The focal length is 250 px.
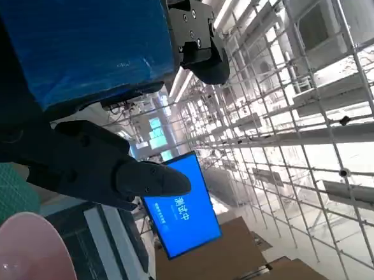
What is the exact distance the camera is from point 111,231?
1.022 metres

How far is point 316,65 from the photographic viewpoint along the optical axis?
3000 millimetres

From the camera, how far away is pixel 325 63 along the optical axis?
287.3cm

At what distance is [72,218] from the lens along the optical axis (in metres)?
1.172

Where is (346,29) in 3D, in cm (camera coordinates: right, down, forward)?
(154.4, -107.8, 246.8)

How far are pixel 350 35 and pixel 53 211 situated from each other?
9.549 ft

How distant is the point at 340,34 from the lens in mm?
2561

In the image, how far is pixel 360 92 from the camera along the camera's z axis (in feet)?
8.553

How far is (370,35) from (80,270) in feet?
9.733

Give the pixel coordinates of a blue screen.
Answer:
[181,210]

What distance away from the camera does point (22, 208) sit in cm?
49.4

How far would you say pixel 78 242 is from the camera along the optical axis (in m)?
1.182

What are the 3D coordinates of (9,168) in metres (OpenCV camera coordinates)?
(-0.362, 0.058, 0.493)

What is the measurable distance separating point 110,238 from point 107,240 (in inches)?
0.56

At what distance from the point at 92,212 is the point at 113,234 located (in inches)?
5.03
